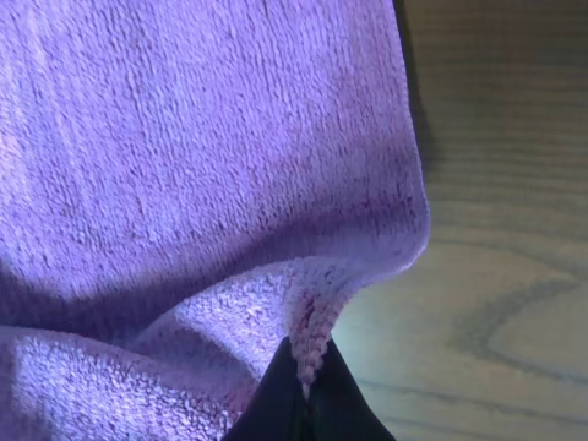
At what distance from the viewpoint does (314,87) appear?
16.6 centimetres

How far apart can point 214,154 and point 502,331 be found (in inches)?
6.17

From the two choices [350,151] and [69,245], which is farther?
[69,245]

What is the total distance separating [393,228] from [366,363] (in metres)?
0.073

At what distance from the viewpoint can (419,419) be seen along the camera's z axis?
20.1cm

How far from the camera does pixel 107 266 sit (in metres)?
0.195

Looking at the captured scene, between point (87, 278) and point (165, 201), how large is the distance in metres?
0.060

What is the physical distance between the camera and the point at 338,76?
0.539 ft

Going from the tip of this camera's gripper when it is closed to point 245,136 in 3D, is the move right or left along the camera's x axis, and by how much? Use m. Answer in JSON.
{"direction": "left", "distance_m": 0.023}

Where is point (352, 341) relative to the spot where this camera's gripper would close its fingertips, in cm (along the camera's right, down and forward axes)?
(2.7, 2.5, 10.2)

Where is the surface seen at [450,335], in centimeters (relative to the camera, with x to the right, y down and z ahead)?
(7.5, 5.5, 18.9)

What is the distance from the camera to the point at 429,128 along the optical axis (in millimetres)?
171

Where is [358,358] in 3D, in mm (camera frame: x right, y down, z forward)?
(32, 69, 198)

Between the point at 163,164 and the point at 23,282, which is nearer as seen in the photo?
the point at 163,164

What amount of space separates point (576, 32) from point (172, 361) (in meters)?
0.219

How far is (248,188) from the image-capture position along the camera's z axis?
177 millimetres

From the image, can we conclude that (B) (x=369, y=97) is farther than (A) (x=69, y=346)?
No

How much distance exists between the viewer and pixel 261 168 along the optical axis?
17.5 cm

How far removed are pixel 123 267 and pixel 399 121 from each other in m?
0.145

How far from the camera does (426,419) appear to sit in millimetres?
200

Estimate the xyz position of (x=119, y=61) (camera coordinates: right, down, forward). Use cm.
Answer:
(-7.6, -6.9, 17.3)

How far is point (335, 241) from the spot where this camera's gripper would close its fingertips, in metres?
0.086

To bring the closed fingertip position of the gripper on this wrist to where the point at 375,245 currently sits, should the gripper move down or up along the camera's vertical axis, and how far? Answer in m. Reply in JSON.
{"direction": "up", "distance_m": 0.024}

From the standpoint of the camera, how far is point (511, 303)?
0.596ft

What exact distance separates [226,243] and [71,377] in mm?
91
